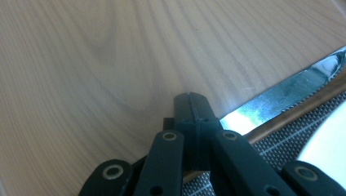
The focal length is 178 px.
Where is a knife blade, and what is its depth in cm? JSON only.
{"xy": [286, 87], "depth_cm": 10.6}
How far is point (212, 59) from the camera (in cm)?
11.3
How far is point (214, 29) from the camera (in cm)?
11.5
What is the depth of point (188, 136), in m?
0.075
